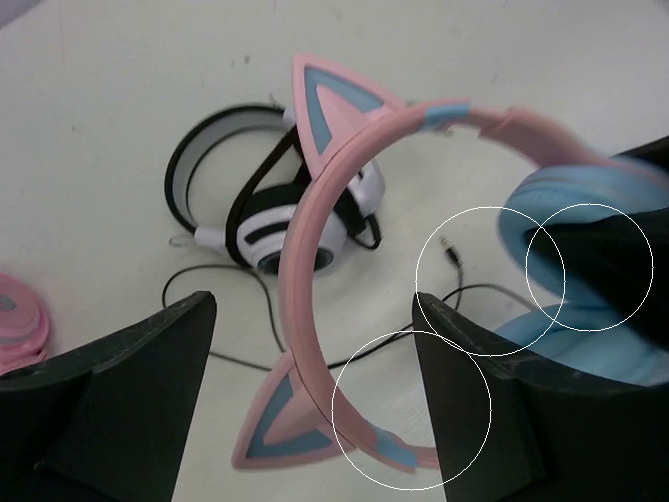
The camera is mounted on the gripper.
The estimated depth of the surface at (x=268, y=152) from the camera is 16.8 in.
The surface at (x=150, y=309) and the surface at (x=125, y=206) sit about 4.4 in from each other.
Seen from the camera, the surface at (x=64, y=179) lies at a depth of 17.4 in.
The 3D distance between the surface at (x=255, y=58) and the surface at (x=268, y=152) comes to 4.4 in.
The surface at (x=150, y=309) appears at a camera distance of 16.3 in.
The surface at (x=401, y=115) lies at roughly 6.9 in from the camera.
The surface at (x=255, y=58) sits 17.6 in from the camera.
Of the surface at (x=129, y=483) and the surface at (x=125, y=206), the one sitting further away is the surface at (x=125, y=206).
